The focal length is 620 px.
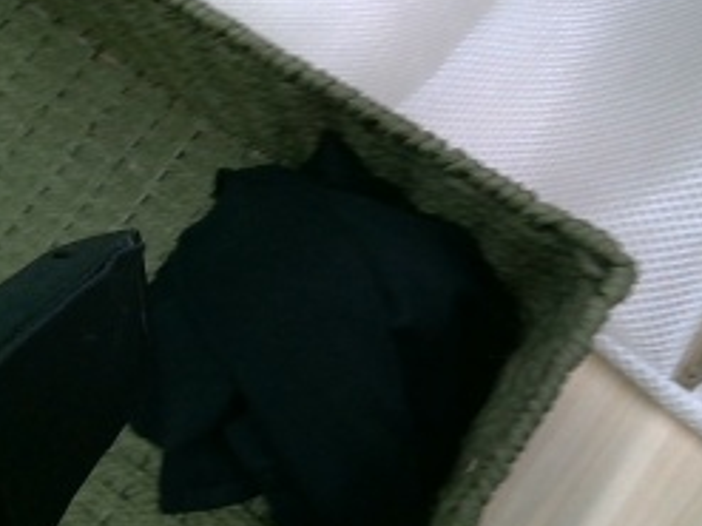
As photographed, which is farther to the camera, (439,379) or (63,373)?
(439,379)

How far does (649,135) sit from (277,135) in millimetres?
169

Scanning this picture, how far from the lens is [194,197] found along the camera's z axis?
300mm

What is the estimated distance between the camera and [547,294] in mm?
199

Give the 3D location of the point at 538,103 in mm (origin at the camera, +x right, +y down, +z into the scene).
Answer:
(89, -76, 284)

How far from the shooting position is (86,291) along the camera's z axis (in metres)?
0.078

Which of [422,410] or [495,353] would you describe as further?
[495,353]

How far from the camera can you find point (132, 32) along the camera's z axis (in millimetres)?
269

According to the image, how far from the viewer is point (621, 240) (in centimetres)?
27.3

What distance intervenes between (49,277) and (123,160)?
245 mm

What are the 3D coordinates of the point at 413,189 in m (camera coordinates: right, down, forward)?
(0.021, -0.025, 0.204)

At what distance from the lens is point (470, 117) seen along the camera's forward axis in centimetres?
28.7

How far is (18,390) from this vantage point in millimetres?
66

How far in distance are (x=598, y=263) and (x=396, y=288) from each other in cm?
5.7

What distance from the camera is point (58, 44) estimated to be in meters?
0.326

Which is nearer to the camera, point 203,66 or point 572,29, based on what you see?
point 203,66

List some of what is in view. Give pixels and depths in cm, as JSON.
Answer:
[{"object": "basket", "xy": [476, 208], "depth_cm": 18.6}]

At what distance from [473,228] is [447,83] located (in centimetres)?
11.9
